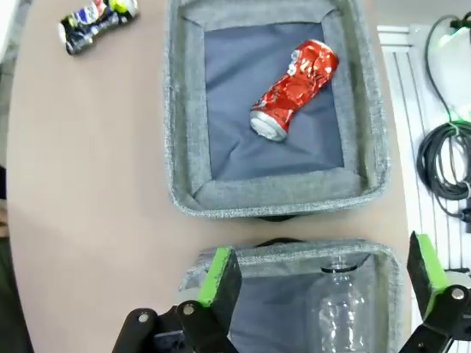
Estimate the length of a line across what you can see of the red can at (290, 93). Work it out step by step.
Actual span ≈ 13.2 cm
Opposite edges: (259, 135), (327, 46)
Span in the image = √((327 - 259)² + (135 - 46)²) = 112 px
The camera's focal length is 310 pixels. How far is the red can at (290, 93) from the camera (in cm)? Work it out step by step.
Distance = focal length · actual span / span in the image = 310 · 13.2 / 112 = 36.5 cm
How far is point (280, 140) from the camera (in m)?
0.355
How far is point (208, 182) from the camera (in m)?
0.362
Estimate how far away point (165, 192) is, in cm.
37.5
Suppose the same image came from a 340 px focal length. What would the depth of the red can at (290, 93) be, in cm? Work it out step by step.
Distance = focal length · actual span / span in the image = 340 · 13.2 / 112 = 40.1 cm
